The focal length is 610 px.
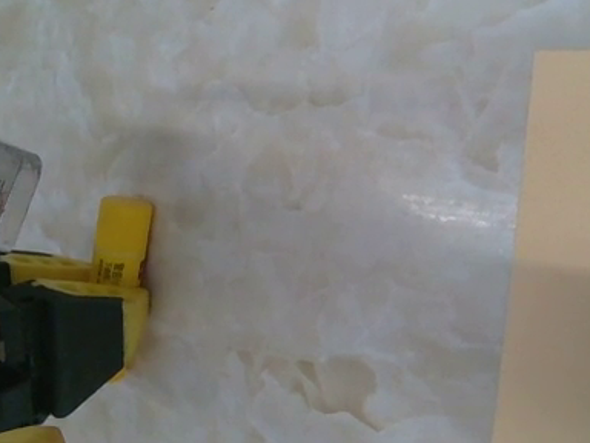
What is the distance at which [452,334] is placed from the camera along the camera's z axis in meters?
0.21

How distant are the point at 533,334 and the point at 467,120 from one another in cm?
7.6

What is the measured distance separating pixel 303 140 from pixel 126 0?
0.15 meters

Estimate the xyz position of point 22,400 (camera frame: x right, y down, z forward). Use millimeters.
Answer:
(-106, 70, 242)

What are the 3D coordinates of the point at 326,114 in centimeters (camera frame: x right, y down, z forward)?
(1.3, -4.3, 24.7)

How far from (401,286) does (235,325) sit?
3.62 inches

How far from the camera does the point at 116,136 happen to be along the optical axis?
0.34m

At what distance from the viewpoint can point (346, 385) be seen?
9.61 inches

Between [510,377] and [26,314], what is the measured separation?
19.0 cm

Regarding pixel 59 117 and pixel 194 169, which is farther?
pixel 59 117

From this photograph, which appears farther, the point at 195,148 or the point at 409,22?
the point at 195,148

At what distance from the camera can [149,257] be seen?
1.062ft

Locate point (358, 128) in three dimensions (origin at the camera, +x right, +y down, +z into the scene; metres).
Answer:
(0.025, -0.036, 0.237)

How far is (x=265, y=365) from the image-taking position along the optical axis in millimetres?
272

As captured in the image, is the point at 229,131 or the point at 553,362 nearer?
the point at 553,362

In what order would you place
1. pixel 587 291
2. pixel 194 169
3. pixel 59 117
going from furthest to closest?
pixel 59 117 > pixel 194 169 > pixel 587 291

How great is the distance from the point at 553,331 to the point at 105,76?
0.27m

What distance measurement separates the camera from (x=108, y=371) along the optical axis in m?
0.29

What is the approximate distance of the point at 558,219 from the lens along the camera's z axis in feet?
0.61

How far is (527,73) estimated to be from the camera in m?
0.19

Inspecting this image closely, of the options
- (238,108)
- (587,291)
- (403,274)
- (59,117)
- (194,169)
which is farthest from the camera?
(59,117)

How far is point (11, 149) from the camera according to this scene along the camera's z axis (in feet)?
0.78

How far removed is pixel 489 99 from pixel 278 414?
0.16 meters
